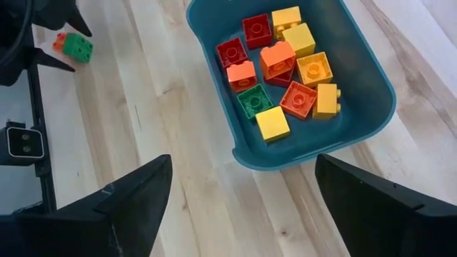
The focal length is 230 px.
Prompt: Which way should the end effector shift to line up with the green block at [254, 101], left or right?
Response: right

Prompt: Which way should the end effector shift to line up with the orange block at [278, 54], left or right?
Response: right

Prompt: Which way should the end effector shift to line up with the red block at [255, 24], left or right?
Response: right

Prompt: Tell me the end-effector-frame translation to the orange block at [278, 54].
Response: right 4.3 cm / up 4.1 cm / forward 15.6 cm

